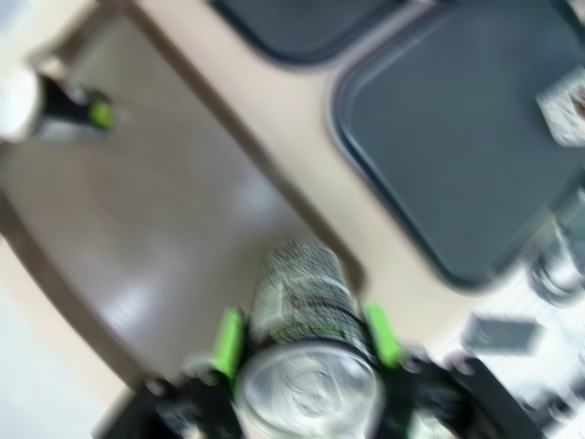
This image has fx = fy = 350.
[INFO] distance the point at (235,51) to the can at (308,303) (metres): 0.25
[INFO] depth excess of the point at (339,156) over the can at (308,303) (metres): 0.18
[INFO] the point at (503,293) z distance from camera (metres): 0.50
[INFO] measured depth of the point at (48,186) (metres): 0.32
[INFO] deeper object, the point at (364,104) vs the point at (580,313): point at (580,313)
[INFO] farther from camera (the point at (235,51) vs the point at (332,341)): point at (235,51)
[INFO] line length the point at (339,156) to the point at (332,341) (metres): 0.23
